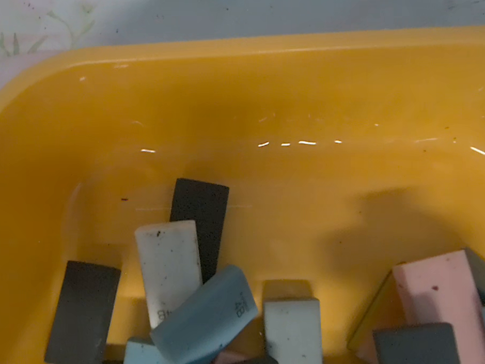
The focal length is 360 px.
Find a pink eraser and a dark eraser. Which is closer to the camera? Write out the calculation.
Pink eraser: pixel (436, 287), depth ≈ 13.6 cm
Dark eraser: pixel (77, 343), depth ≈ 15.7 cm
Compare the depths: 13.6 < 15.7
Closer: pink eraser
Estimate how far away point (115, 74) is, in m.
0.124
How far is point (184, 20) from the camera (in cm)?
18.5
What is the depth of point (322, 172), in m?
0.169
